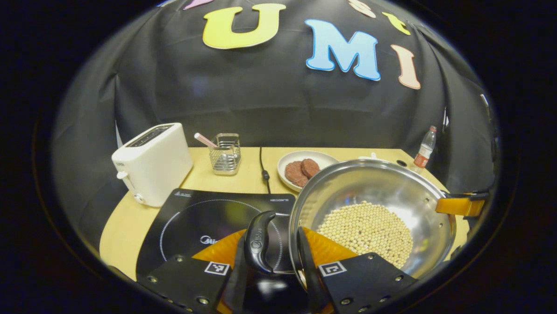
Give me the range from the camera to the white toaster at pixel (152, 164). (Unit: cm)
25.3 cm from the camera.
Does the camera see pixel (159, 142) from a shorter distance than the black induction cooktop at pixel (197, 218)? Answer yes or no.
no
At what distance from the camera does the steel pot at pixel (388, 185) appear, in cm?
23.3 cm or so.
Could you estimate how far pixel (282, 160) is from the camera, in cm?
That's 49.1 cm.
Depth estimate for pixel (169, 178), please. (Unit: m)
I'd estimate 0.321 m.
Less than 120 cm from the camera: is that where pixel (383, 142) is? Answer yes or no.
yes
